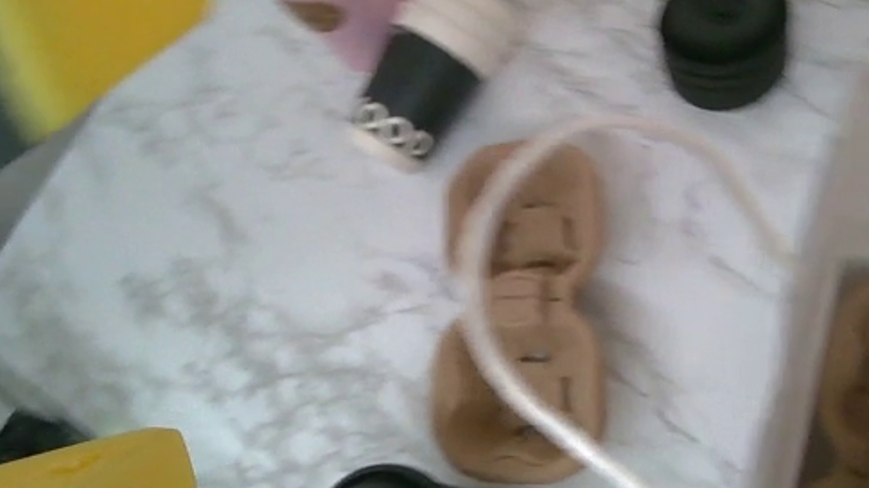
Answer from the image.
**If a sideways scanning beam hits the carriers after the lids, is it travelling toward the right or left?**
Left.

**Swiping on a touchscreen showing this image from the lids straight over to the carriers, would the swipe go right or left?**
Left.

